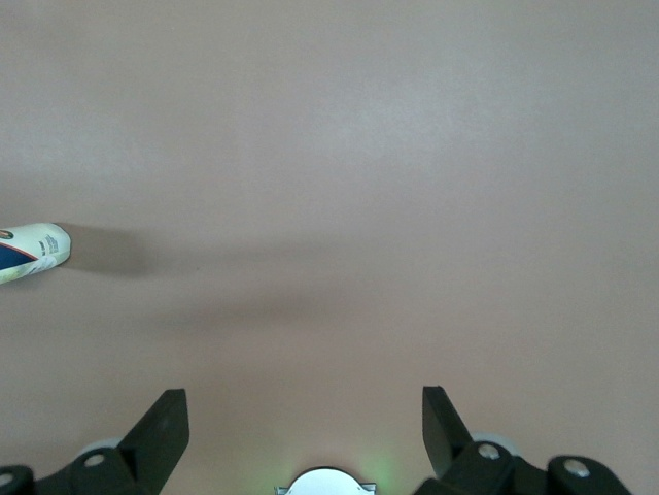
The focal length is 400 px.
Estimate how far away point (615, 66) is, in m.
0.59
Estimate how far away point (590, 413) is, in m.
0.69
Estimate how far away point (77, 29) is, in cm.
59.2
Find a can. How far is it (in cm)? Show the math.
Location: (33, 248)
Edge pixels: (29, 225), (37, 272)
Size in the image = sqrt((37 - 29)**2 + (272 - 225)**2) = 48 px
Actual size ~ 7.0 cm
Distance = focal length * actual size / size in the image = 400 * 7.0 / 48 = 58.3 cm
